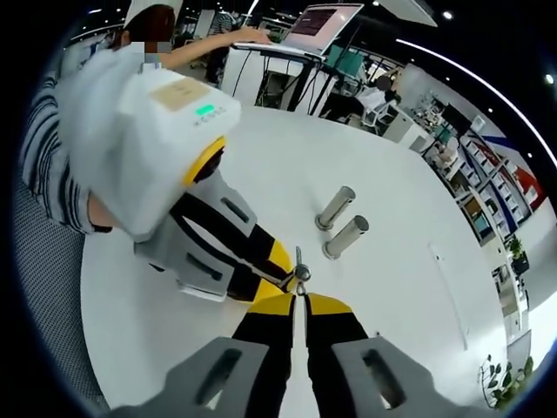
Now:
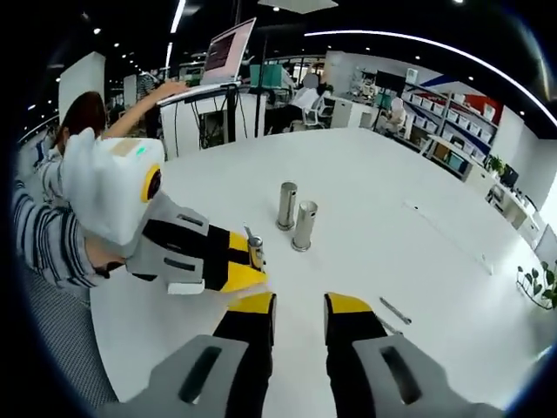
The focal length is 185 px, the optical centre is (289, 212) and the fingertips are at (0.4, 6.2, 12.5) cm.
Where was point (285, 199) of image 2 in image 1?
[337, 202]
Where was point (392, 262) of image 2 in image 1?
[399, 302]
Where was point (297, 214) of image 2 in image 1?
[346, 224]
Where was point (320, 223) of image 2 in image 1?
[360, 241]
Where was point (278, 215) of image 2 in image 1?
[322, 213]
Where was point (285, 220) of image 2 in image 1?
[326, 221]
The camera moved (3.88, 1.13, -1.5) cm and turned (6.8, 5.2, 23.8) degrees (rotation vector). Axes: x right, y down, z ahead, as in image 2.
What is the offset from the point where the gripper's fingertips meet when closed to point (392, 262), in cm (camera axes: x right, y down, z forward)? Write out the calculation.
In image 1: (399, 302)
Lens distortion: too large to triangulate
Depth: about 22.2 cm
Right of the camera: about 14.3 cm
Down from the camera: about 6.9 cm
From the fingertips = (right, down, depth) - fingertips = (14.3, 6.9, 22.2) - (0.4, 6.2, 12.5) = (13.9, 0.7, 9.7) cm
Between the fingers? no
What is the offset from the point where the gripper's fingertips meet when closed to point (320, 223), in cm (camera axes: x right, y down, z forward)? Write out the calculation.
In image 1: (360, 241)
Lens distortion: too large to triangulate
Depth: about 27.0 cm
Right of the camera = (x - centre x) * depth / focal length = (320 - 289) * 27.0 / 185 = 4.5 cm
Down from the camera = (y - centre y) * depth / focal length = (223 - 212) * 27.0 / 185 = 1.6 cm
From the fingertips = (right, down, depth) - fingertips = (4.5, 1.6, 27.0) - (0.4, 6.2, 12.5) = (4.1, -4.6, 14.5) cm
Between the fingers? no
